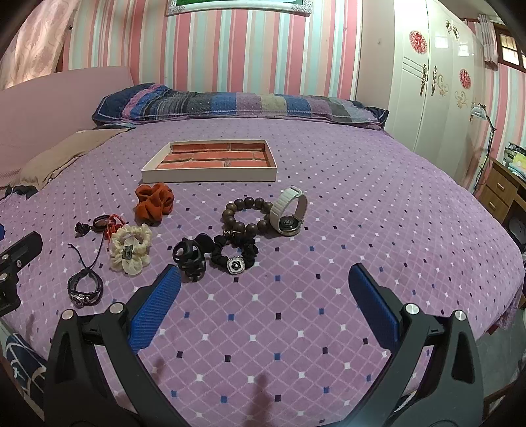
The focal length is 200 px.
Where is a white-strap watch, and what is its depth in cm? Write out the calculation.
Location: (287, 226)
Opposite edges: (281, 233), (296, 187)
Apparent size = sqrt((296 - 281)^2 + (233 - 187)^2) = 48 px
Real size: about 7.6 cm
Depth = focal length * real size / apparent size = 200 * 7.6 / 48 = 31.7 cm
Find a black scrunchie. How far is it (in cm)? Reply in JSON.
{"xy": [247, 243], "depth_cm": 27.8}
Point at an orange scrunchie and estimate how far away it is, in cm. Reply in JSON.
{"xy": [156, 200], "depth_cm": 29.9}
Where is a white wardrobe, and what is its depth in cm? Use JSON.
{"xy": [424, 126], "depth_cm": 124.4}
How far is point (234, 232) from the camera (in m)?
0.297
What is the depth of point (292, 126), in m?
1.028
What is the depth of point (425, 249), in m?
0.288
